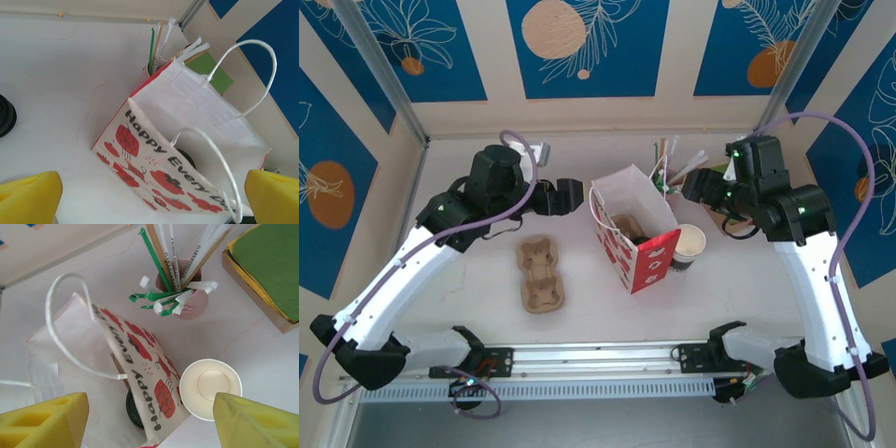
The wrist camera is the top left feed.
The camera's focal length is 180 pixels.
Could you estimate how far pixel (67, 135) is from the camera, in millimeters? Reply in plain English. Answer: Measured from the camera, pixel (67, 135) is 407 mm away.
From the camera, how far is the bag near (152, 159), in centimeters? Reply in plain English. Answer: The distance from the camera to the bag near (152, 159) is 24.6 cm.
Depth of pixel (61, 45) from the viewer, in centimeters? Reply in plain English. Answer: In this image, the depth of pixel (61, 45) is roughly 49.7 cm.
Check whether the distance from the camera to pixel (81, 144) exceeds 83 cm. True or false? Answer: false
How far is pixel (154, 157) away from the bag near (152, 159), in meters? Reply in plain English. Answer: The actual distance between pixel (154, 157) and the bag near (152, 159) is close to 0.008 m.
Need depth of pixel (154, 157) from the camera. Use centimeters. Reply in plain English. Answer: The estimated depth of pixel (154, 157) from the camera is 24.0 cm.
